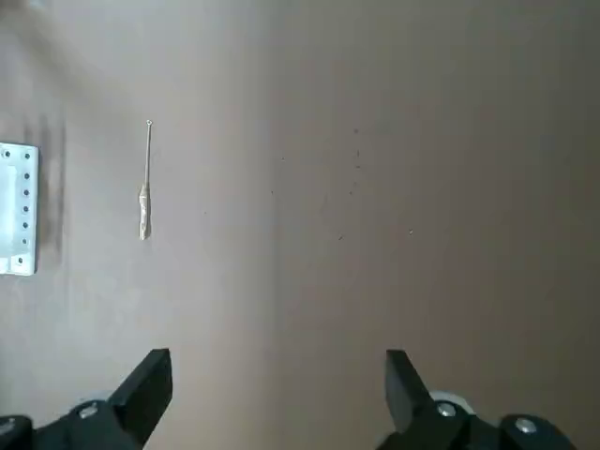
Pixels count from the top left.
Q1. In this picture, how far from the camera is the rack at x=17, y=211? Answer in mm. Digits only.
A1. 600

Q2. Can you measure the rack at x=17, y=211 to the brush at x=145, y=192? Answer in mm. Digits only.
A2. 219

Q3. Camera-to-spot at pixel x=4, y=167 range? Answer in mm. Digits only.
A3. 591

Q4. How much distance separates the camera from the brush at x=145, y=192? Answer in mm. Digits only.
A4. 598

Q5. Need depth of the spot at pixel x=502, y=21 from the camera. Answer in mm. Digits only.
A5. 542

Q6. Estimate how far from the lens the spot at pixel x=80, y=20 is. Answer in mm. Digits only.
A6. 580

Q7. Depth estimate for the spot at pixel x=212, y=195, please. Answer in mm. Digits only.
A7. 593

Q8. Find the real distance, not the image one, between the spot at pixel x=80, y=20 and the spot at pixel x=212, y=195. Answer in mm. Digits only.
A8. 352

